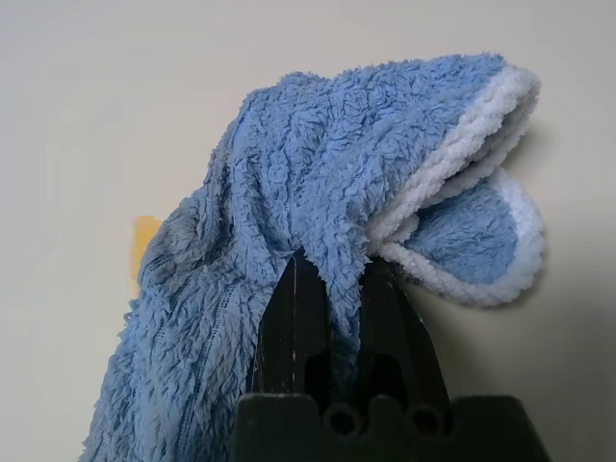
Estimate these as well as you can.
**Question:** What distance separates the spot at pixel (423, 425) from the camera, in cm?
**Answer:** around 6.1cm

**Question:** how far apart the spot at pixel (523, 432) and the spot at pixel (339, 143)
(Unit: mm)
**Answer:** around 79mm

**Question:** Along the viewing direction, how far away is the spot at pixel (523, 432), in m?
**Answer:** around 0.058m

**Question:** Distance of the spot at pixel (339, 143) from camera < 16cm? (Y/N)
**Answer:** Y

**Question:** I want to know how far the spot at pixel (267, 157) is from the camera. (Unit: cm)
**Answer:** around 11.4cm

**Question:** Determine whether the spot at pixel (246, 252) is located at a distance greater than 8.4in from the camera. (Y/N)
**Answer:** N

